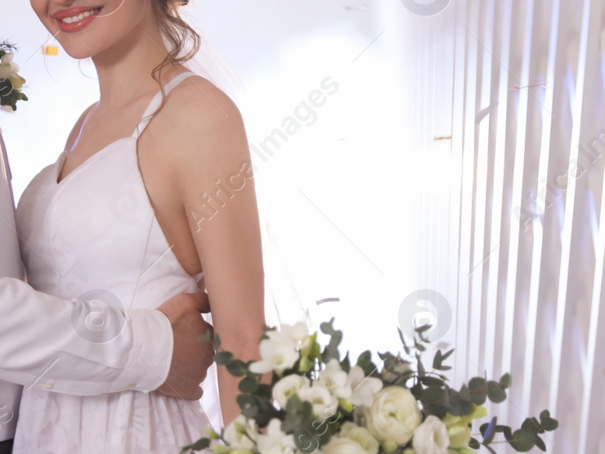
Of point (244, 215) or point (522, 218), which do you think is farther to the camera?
point (522, 218)

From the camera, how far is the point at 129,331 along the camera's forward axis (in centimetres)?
142

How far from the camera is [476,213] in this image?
2.35 meters

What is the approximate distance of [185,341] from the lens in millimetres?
1504

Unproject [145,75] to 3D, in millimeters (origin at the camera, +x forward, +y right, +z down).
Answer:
(1700, -287, -276)

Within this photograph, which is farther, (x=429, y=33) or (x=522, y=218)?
(x=429, y=33)

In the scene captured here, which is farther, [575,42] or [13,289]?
[575,42]

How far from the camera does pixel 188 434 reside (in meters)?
1.56

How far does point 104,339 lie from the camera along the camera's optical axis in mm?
1393

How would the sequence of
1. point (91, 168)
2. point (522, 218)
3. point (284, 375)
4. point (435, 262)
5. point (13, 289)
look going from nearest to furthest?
1. point (284, 375)
2. point (13, 289)
3. point (91, 168)
4. point (522, 218)
5. point (435, 262)

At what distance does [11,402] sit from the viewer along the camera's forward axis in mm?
1575

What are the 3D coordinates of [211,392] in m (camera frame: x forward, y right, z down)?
(1.85, -0.18, 0.32)

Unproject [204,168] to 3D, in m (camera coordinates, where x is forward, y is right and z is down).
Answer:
(1.51, -0.16, -0.09)

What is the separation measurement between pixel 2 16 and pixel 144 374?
3671 millimetres

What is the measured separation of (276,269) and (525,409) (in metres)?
0.55

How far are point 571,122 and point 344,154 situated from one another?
132 inches

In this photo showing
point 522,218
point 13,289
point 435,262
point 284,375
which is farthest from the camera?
point 435,262

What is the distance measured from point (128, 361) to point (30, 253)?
333 millimetres

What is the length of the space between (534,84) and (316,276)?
10.6 ft

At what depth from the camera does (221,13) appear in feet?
15.6

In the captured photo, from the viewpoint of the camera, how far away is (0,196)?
1567 millimetres

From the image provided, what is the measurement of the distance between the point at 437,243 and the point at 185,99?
1.66m

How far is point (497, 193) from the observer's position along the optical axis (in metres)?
2.08
